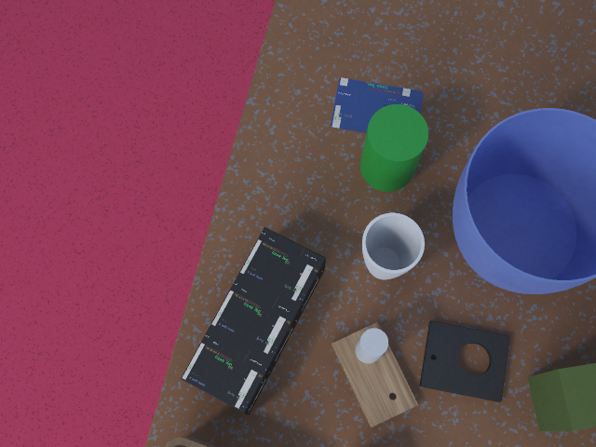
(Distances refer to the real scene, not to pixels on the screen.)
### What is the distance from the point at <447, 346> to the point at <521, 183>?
7 in.

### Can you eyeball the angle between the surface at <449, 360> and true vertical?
90 deg.

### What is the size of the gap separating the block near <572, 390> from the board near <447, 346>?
1 in.

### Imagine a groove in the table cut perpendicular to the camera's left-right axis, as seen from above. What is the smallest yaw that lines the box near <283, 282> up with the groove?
28 deg.

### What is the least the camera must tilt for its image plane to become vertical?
75 deg.

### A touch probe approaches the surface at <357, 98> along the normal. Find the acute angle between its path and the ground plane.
90 deg.

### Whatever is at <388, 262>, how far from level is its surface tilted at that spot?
0 deg.

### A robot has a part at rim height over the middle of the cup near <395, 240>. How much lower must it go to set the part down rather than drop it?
3 in.

